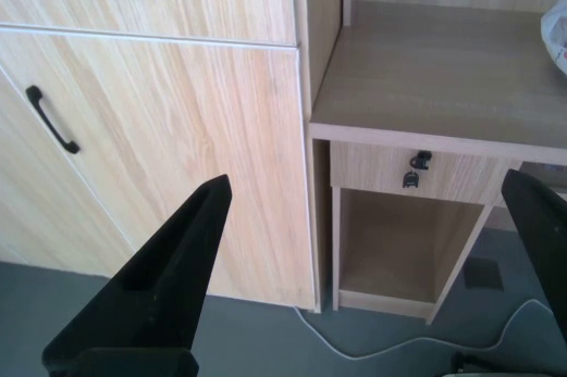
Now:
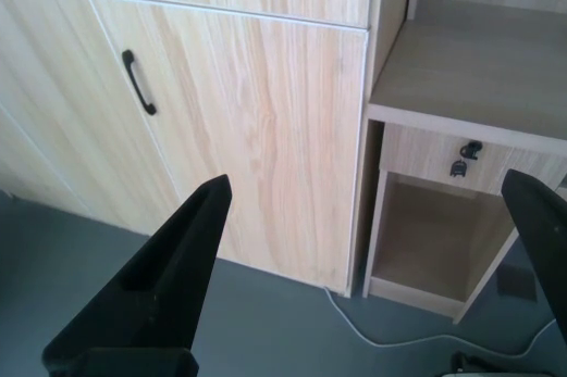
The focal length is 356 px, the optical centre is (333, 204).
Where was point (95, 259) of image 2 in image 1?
[37, 309]
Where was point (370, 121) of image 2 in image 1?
[314, 140]
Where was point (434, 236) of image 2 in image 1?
[398, 239]
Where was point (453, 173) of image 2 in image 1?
[406, 184]
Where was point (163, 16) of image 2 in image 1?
[68, 47]
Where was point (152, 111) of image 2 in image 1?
[75, 149]
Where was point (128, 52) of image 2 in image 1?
[34, 88]
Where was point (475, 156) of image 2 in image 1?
[425, 166]
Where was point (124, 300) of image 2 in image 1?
on the gripper
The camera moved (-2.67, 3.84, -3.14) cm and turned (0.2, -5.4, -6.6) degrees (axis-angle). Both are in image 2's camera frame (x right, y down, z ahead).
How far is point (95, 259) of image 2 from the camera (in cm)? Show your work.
Same point in image 1: (37, 309)
Lens distortion: small
Corrected for the turn = (37, 309) rotated by (-0.2, 5.4, 6.6) degrees = (80, 272)
Parallax in x = 80 - 95 = -15 px
Pixels from centre = 80 - 333 = -253 px
Depth = (focal length * move right - pixels from centre * move ahead) / parallax = (356 * (-2.67) - (-253) * (-3.14)) / (-15) = (-950.52 - 794.42) / (-15) = -1744.94 / (-15) = 116.3 cm
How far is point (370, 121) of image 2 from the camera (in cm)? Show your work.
Same point in image 1: (314, 140)
Lens distortion: small
Corrected for the turn = (314, 140) rotated by (-0.2, 5.4, 6.6) degrees = (355, 141)
Parallax in y = 141 - 121 = 20 px
Pixels from centre = 141 - 204 = -63 px
Depth = (focal length * move down - pixels from centre * move ahead) / parallax = (356 * 3.84 - (-63) * (-3.14)) / 20 = (1367.04 - 197.82) / 20 = 1169.22 / 20 = 58.5 cm
